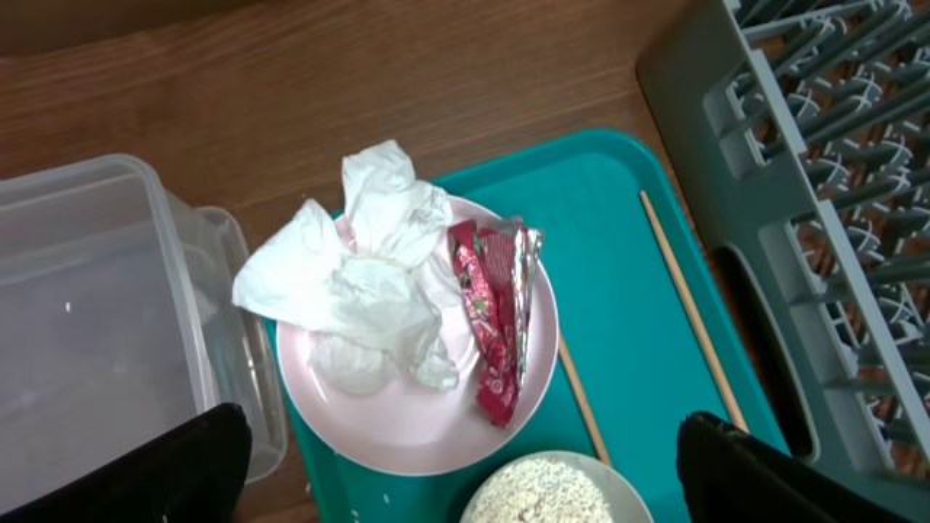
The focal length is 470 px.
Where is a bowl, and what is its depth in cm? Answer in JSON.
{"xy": [411, 430], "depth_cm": 31.4}
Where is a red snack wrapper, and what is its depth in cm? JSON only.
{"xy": [496, 253], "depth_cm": 30.8}
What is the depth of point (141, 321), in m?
0.323
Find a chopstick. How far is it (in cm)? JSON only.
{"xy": [683, 289], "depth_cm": 34.1}
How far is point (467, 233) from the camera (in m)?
0.320
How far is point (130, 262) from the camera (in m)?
0.330
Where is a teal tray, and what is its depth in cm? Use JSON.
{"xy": [567, 183], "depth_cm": 35.7}
